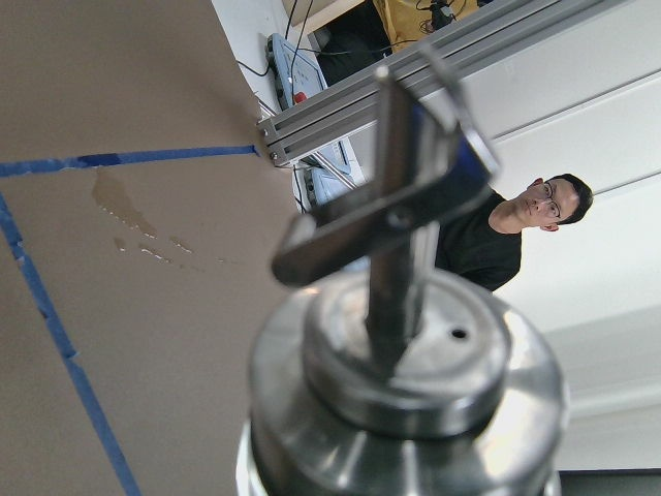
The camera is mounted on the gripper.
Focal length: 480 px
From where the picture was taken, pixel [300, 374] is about 129 millimetres away.
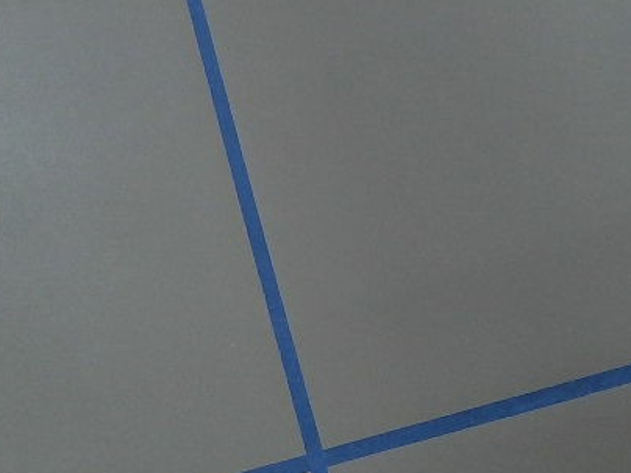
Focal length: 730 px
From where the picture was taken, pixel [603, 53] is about 433 millimetres away.
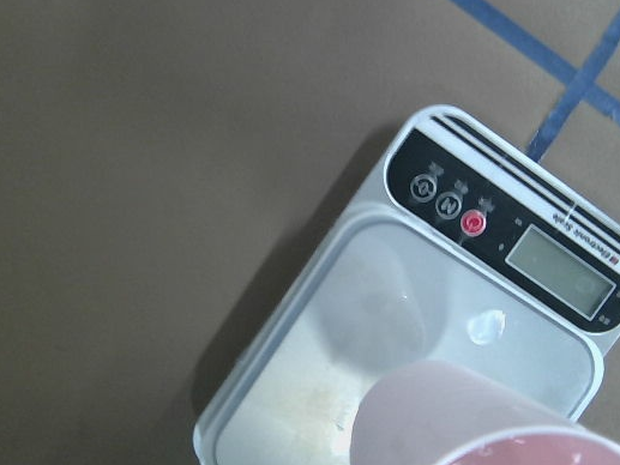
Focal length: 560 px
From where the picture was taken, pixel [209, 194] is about 268 millimetres away.
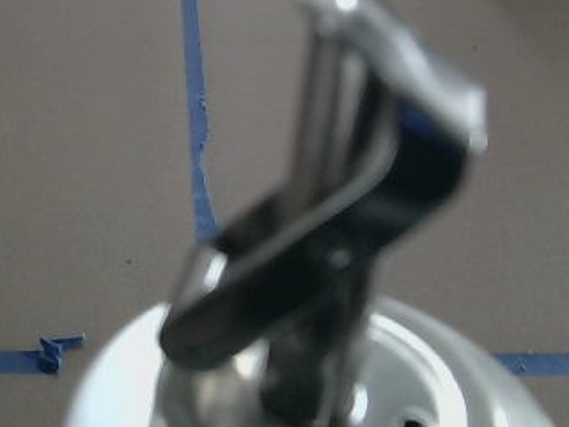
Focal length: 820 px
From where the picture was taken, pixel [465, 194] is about 401 millimetres away.
